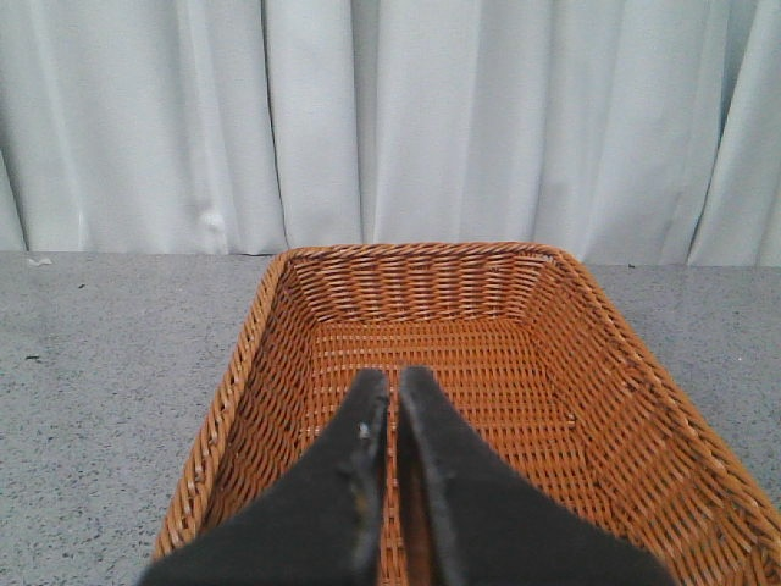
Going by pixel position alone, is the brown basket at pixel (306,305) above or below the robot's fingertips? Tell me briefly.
The brown basket at pixel (306,305) appears above the robot's fingertips in the camera image.
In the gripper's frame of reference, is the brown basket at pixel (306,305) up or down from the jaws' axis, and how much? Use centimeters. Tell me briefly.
You'd move 12.4cm down.
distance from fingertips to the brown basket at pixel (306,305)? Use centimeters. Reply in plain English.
Straight-line range from the fingertips to the brown basket at pixel (306,305): 37.0cm.
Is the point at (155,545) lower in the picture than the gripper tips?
Yes.
